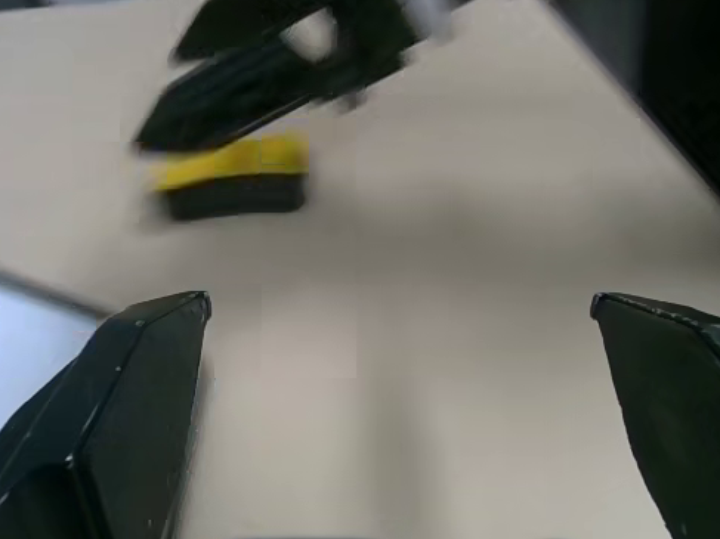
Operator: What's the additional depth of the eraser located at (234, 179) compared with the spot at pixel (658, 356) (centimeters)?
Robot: 18.8 cm
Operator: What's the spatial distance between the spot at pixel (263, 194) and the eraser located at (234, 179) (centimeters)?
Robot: 1.5 cm
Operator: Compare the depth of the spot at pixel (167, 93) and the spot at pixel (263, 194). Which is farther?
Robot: The spot at pixel (263, 194)
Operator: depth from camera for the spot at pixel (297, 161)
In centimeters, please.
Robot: 27.4 cm
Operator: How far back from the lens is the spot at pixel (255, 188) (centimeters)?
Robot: 27.3 cm
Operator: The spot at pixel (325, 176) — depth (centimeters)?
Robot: 29.9 cm
